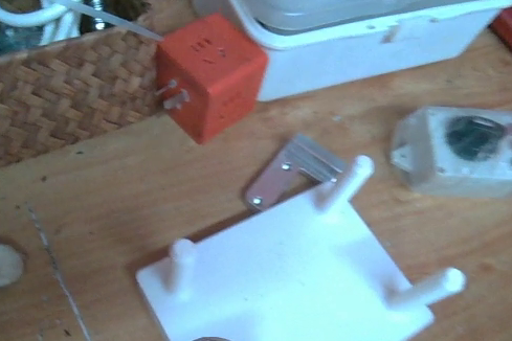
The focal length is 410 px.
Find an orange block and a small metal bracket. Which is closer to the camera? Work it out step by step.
Orange block: pixel (210, 66), depth ≈ 27.3 cm
Small metal bracket: pixel (301, 155), depth ≈ 31.2 cm
Compare the depths: 27.3 < 31.2
Closer to the camera: orange block
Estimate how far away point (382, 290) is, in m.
0.271
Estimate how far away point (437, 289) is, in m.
0.220
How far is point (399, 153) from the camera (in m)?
0.331
